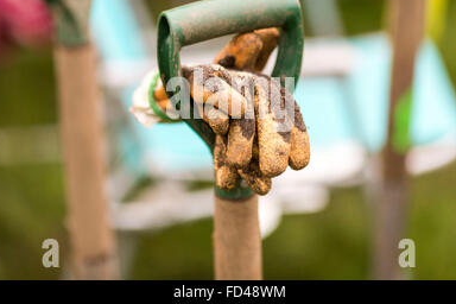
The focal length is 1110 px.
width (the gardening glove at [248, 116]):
121 mm
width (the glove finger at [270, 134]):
25 mm
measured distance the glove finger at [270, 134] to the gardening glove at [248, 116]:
23 mm
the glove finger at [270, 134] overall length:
78 mm
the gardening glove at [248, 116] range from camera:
891 mm
